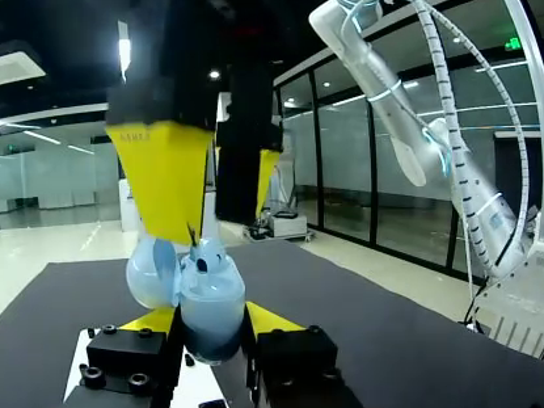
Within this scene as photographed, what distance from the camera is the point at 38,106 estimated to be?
369.5 cm

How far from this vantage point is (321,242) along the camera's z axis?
10.133 ft

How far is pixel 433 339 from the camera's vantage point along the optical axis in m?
0.287

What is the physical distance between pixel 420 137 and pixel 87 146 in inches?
213.70

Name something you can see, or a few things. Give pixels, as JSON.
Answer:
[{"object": "case", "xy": [214, 291]}]

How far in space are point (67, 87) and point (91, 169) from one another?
1.661 meters

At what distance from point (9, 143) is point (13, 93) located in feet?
4.101

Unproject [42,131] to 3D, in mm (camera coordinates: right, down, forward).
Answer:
(-4395, -1449, 3879)

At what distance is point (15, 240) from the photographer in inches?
111.91

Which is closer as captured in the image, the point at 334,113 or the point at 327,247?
the point at 327,247

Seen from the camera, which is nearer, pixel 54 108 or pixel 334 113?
pixel 334 113

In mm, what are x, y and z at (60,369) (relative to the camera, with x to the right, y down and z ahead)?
(-230, 196, 204)

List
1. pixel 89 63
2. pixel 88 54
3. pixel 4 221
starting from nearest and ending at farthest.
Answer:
pixel 88 54 → pixel 89 63 → pixel 4 221

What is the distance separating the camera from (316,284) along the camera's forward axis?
0.500 metres

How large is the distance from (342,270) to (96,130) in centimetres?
539.2

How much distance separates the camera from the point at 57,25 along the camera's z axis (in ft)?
6.263

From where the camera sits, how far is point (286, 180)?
3.468 meters

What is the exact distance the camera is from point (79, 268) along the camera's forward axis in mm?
543
